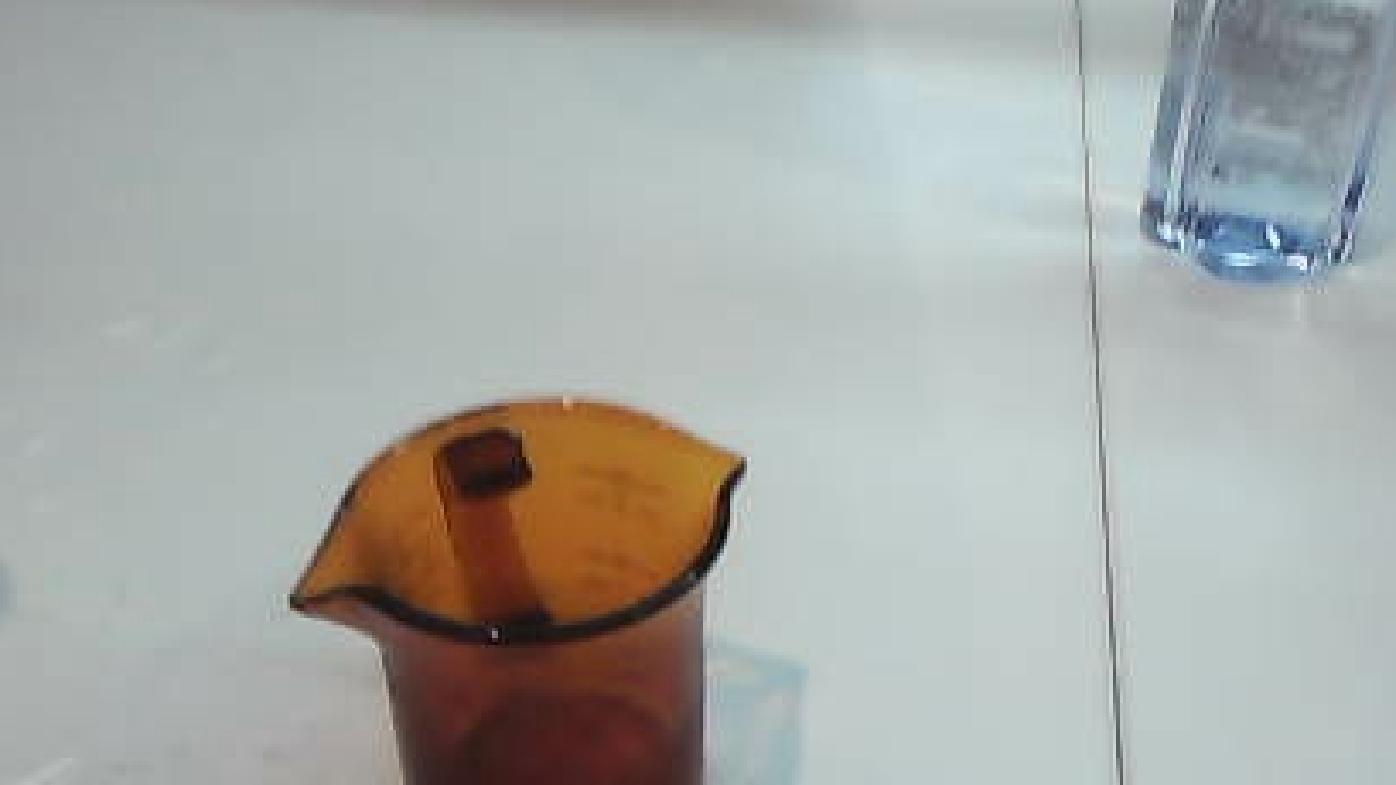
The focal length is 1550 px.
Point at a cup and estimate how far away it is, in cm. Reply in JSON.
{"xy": [540, 646], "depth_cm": 21.6}
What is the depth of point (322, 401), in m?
0.36
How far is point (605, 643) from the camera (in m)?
0.22
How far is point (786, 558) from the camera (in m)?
0.33
